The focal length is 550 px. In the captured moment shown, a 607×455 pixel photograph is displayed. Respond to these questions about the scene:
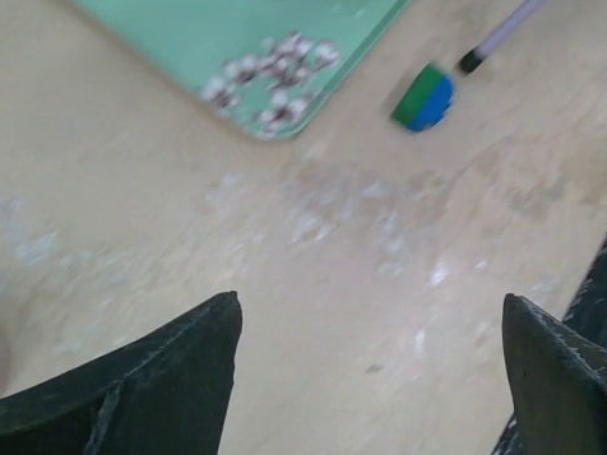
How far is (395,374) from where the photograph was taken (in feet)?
1.61

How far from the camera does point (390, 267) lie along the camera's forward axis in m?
0.51

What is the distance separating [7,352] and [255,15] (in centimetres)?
34.8

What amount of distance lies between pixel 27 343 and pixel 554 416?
0.43 meters

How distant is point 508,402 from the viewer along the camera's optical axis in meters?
0.51

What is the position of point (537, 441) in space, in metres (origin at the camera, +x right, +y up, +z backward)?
(0.048, -0.044, -0.106)

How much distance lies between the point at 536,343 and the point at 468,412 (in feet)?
1.41

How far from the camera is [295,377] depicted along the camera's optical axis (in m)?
0.47

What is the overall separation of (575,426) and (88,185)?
451 millimetres

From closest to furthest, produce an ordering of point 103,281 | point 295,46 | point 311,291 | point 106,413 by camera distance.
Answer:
point 106,413 < point 103,281 < point 311,291 < point 295,46

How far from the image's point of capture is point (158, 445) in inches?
4.02

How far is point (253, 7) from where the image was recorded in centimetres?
53.2

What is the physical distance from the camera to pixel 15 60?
1.587 feet

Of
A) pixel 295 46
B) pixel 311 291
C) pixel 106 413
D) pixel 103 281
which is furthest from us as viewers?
pixel 295 46

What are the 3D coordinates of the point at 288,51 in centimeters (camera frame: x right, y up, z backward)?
(-1.2, 16.8, -53.1)

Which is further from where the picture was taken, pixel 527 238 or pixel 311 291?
pixel 527 238

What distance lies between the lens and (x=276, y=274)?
1.604 feet

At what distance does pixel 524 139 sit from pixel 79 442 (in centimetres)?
57.8

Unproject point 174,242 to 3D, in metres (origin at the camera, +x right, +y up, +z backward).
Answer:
(-0.104, -0.012, -0.478)

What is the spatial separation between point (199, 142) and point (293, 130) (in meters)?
0.08

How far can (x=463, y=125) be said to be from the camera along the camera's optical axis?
559mm
